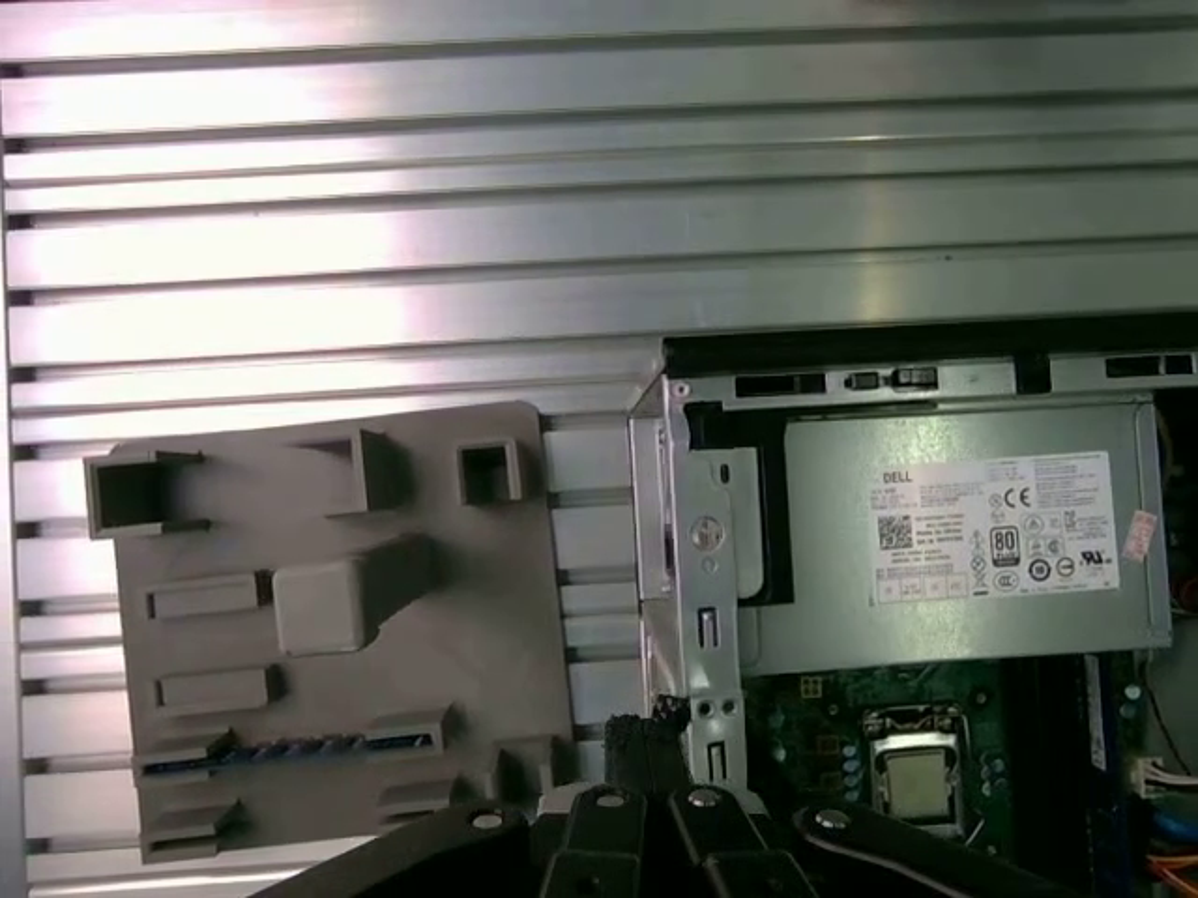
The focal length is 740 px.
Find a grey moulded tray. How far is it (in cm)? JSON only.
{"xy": [343, 616], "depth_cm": 23.2}
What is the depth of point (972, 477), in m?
0.226
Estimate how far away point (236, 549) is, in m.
0.369
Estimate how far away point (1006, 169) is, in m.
0.392
